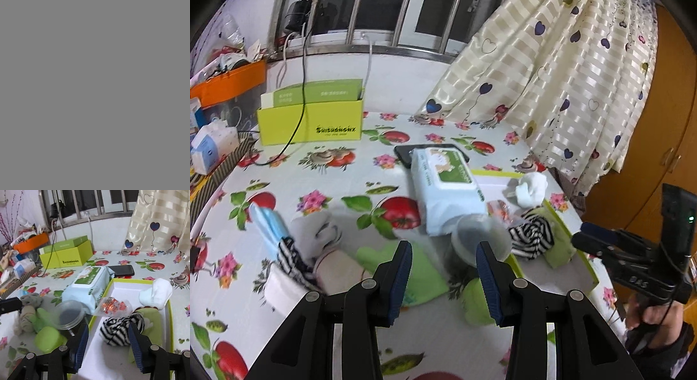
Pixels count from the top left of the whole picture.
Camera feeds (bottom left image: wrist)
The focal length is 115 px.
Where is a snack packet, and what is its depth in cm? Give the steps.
Position in the image: (113, 305)
Opposite edges: (97, 306), (132, 308)
Apparent span = √((132 - 97)² + (308 - 306)²) = 35 px
Physical span ≈ 7.9 cm
Depth = focal length × physical span / apparent span = 115 × 7.9 / 35 = 26.0 cm
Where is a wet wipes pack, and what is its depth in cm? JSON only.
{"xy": [89, 285], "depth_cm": 26.3}
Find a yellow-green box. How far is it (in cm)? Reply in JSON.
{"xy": [65, 257], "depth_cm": 51.0}
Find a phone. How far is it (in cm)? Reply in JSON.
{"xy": [122, 270], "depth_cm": 40.9}
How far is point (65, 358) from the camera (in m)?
0.070
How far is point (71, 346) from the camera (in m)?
0.080
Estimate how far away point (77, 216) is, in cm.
54.3
